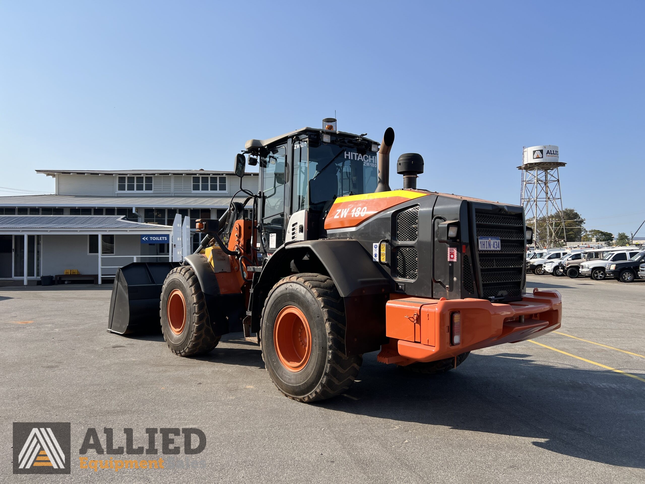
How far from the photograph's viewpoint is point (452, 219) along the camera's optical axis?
13.7ft

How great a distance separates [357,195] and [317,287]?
4.00 feet

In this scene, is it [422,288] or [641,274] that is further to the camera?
[641,274]

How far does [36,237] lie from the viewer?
2403cm

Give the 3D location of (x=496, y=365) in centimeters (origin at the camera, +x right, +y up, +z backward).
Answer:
(250, -177, -668)

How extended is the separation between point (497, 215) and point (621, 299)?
1575cm

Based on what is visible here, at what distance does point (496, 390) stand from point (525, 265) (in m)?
1.57

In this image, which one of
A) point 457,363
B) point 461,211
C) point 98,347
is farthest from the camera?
point 98,347

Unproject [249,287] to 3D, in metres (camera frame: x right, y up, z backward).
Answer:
(-1.06, -0.66, -6.71)

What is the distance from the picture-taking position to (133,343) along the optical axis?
784cm

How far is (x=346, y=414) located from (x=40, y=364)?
4.48 metres

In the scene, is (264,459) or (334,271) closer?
(264,459)

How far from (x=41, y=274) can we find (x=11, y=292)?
588 cm

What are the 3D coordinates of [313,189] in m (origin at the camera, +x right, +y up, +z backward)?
(-0.11, 0.63, -5.61)

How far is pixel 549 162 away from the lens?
5712 cm

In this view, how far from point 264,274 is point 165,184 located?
29.1m

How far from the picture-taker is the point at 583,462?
11.6 feet

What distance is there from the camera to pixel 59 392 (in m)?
5.07

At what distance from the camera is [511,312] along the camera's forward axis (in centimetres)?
410

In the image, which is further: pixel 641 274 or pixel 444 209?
pixel 641 274

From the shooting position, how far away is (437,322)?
151 inches

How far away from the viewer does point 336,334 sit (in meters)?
4.37

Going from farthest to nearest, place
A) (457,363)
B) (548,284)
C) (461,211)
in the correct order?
(548,284), (457,363), (461,211)
